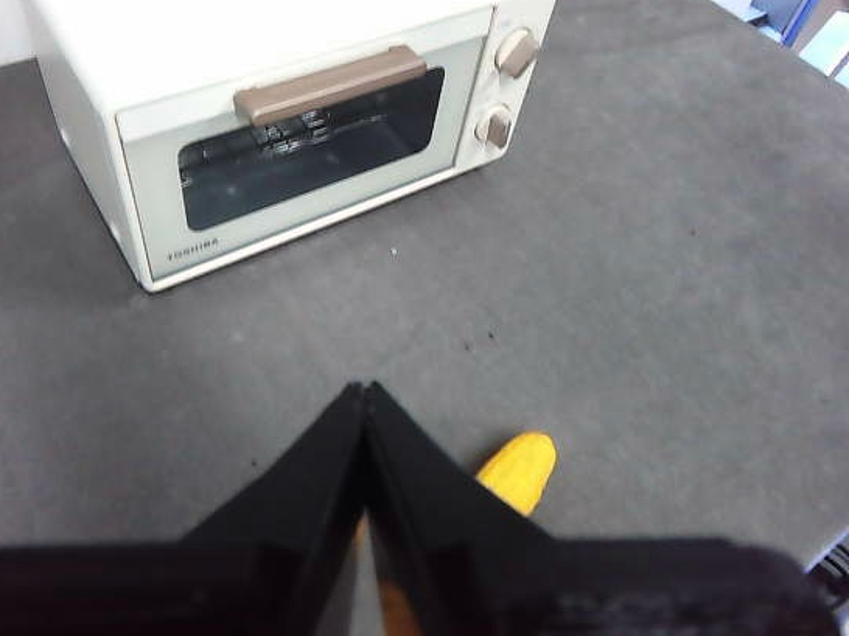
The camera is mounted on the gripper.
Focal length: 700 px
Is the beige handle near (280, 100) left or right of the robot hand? Left for the beige handle near (280, 100).
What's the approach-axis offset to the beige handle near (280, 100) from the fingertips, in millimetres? 350 millimetres.
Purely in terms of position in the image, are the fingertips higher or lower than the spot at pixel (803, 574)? In the image, the fingertips appear higher than the spot at pixel (803, 574).
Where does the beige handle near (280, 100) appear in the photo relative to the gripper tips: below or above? The beige handle near (280, 100) appears above the gripper tips in the photo.
